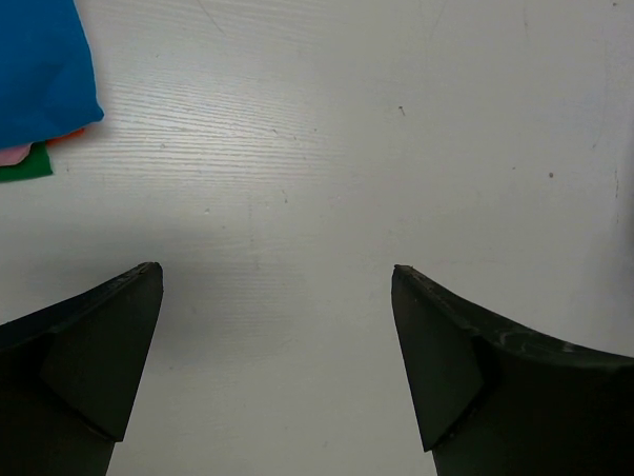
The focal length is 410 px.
forward gap from the gripper tips along the approach axis to the cloth at (27, 76) (cm): 12
the cloth at (27, 76) side relative to gripper (left/right): left
